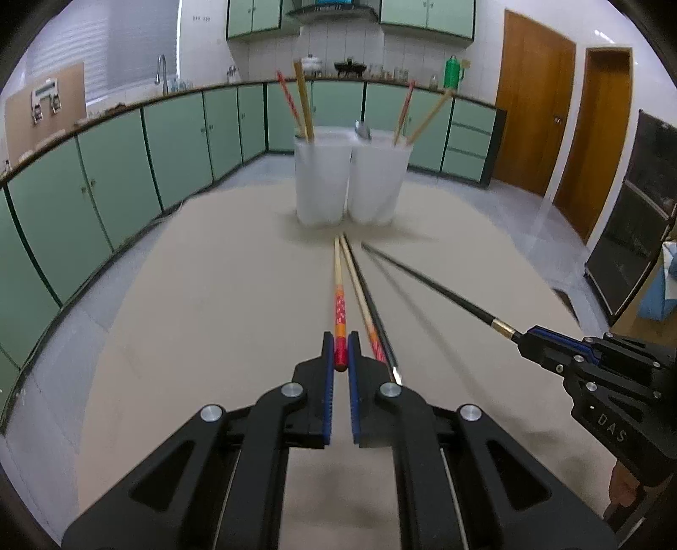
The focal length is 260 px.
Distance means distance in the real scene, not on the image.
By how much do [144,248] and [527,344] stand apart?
5.040 feet

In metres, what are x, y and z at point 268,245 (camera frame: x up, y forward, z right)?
(0.039, 0.311, -0.088)

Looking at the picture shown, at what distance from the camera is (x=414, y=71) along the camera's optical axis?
6.060 feet

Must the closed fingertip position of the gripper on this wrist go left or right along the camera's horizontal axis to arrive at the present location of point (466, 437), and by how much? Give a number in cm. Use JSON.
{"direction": "right", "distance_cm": 3.3}

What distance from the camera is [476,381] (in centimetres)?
18.6

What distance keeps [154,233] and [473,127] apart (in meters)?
2.37

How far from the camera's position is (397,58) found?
179.6 cm

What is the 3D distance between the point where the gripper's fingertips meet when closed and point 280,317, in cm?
11.3

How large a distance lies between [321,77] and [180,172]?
56.61 inches

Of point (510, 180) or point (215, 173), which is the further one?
point (510, 180)

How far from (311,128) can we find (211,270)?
0.19 m

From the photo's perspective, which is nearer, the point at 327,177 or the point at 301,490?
the point at 301,490

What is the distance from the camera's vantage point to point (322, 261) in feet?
0.96

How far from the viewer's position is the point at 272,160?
7.032 feet

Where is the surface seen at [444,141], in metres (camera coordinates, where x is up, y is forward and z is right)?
(1.111, 1.806, 0.845)

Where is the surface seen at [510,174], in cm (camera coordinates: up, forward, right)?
(111.1, 221.1, 182.1)

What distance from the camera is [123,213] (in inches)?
39.11

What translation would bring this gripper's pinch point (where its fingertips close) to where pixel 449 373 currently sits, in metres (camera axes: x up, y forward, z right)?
(-0.045, 0.062, 0.090)

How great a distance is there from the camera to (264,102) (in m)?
1.93

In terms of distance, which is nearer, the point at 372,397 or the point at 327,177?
the point at 372,397

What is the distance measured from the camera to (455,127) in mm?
1693

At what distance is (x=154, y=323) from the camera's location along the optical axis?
210mm

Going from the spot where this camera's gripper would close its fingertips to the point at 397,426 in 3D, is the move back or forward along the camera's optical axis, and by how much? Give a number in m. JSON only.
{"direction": "back", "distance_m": 0.069}

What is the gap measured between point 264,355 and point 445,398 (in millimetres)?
149

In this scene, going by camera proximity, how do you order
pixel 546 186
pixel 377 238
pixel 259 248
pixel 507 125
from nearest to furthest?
1. pixel 259 248
2. pixel 377 238
3. pixel 507 125
4. pixel 546 186

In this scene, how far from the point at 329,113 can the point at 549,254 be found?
2.01 meters

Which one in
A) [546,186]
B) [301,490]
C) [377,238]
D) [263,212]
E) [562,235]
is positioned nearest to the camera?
[301,490]
